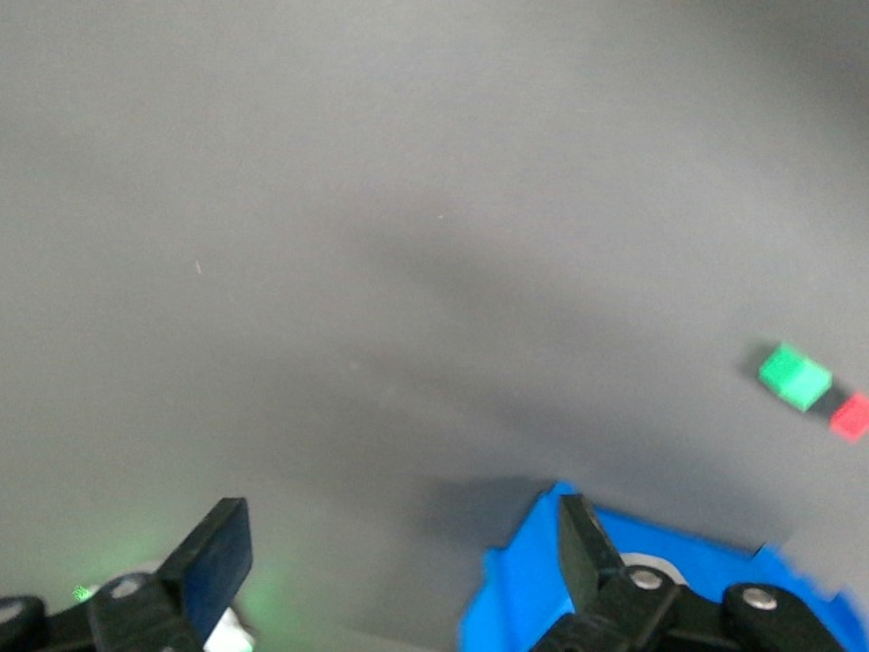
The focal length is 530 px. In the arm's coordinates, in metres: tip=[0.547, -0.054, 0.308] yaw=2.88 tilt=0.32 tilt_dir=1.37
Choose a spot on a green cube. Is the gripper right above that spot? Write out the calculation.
Green cube: pixel (794, 376)
Going straight down, the gripper lands at: (417, 261)
Error right in the picture ≈ 0.336 m
Error up in the picture ≈ -0.106 m
Picture right, in the arm's axes = (cos(yaw), sin(yaw)) = (cos(2.88), sin(2.88)) = (-0.966, 0.259)
Picture up, in the arm's axes = (-sin(yaw), cos(yaw)) = (-0.259, -0.966)
Move = error right · picture right + error up · picture up = 0.336 · (-0.966, 0.259) + (-0.106) · (-0.259, -0.966) = (-0.297, 0.189) m
Target = tip + move = (0.547, -0.054) + (-0.297, 0.189) = (0.250, 0.135) m
Length of the move = √((-0.297)² + 0.189²) = 0.352 m
Lined up (within 0.02 m)? 0.352 ≥ 0.02, so no
